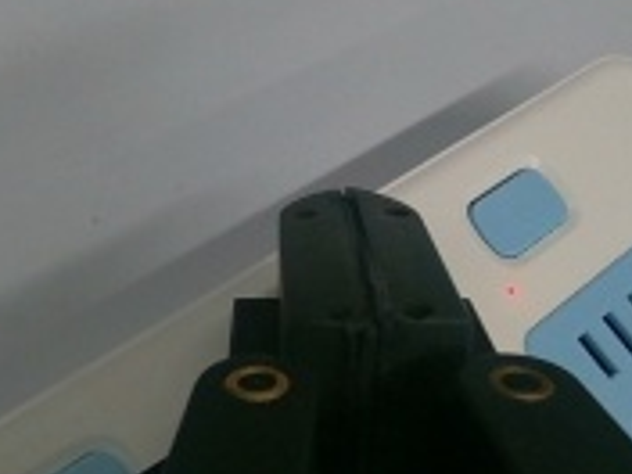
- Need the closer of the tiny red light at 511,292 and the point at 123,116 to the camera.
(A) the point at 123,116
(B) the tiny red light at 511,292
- (B)
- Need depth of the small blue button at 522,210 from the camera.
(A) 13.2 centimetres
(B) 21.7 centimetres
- (A)
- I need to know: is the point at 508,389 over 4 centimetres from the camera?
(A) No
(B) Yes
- (B)
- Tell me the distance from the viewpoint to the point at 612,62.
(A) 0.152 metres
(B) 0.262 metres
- (A)
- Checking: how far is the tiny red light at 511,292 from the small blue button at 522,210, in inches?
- 0.6 inches
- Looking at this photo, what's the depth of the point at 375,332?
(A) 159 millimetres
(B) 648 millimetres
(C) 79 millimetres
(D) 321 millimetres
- (C)
